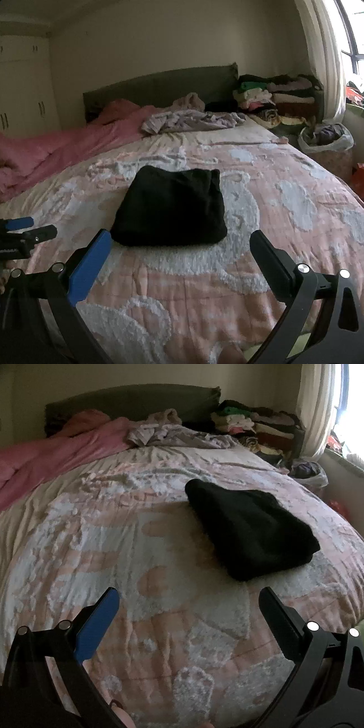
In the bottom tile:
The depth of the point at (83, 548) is 273 millimeters.
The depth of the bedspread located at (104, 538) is 297 millimeters.
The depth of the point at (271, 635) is 184 millimeters.
